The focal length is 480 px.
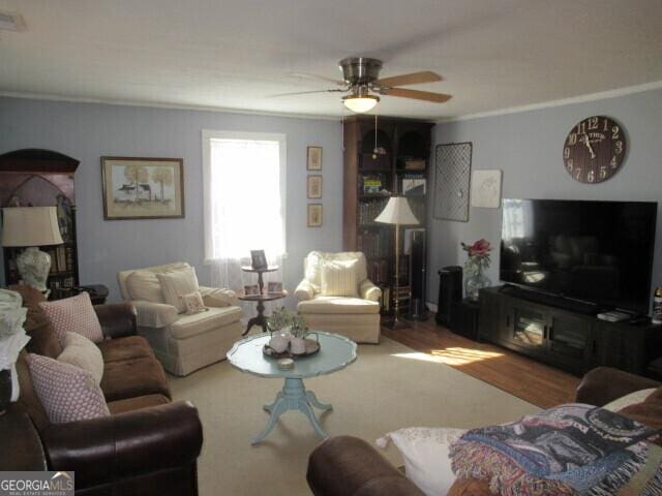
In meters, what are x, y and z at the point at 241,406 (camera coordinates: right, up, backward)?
(-0.65, -1.15, -3.49)

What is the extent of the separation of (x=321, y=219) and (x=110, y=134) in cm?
243

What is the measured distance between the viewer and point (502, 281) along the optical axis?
4980 millimetres

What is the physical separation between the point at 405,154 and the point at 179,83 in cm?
306

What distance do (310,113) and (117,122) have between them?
1.98 m

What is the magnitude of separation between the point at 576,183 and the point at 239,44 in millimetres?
3246

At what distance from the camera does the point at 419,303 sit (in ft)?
19.2

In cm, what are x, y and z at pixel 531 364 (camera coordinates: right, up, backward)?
(181, -105, -436)

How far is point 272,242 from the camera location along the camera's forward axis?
18.1 feet

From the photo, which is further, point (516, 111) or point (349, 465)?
point (516, 111)

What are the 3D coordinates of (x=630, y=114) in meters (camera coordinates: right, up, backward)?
(2.40, 1.07, -3.86)

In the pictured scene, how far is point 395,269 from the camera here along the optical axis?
5.83 metres

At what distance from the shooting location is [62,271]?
426cm

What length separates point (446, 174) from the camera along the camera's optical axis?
5867 millimetres

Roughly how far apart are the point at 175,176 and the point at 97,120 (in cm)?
86

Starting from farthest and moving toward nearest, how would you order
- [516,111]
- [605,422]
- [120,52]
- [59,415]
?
[516,111] → [120,52] → [59,415] → [605,422]

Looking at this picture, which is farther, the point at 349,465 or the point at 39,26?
the point at 39,26

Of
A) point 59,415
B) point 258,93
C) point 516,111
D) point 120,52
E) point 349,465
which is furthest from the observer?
point 516,111

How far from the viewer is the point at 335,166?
581 cm

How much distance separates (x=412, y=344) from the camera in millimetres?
4855

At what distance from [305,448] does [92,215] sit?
3084 mm

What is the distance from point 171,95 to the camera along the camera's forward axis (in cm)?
424
